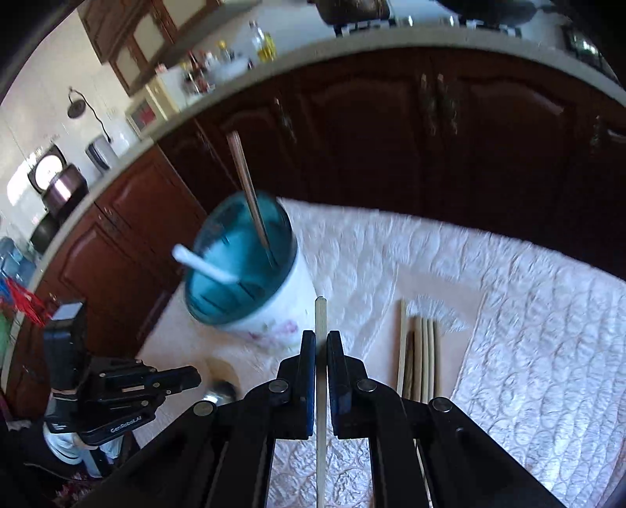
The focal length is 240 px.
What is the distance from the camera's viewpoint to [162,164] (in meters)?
0.91

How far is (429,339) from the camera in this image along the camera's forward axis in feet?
0.69

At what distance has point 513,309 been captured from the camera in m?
0.17

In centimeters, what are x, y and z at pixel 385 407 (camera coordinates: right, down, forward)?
(2.2, 4.2, 6.8)

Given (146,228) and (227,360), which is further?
(146,228)

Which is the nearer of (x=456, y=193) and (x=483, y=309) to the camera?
(x=483, y=309)

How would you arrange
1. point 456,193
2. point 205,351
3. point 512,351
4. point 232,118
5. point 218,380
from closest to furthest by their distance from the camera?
1. point 512,351
2. point 218,380
3. point 205,351
4. point 456,193
5. point 232,118

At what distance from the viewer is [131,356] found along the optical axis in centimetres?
99.7

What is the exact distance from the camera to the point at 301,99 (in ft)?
1.62

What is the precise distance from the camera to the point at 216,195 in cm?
103.7

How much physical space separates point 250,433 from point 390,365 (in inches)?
7.22

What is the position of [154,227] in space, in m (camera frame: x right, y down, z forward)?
(-0.792, -0.250, 0.983)

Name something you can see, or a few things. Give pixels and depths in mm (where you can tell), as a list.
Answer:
- white handle (203, 265): 206 mm
- pale chopstick (321, 317)
- wooden chopstick (246, 192): 177 mm

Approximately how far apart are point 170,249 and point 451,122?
1286 mm

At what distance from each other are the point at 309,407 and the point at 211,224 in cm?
18.6

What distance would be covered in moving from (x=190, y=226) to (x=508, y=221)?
54.56 inches

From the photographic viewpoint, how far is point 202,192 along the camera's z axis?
1057 mm

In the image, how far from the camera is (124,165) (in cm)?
74.6
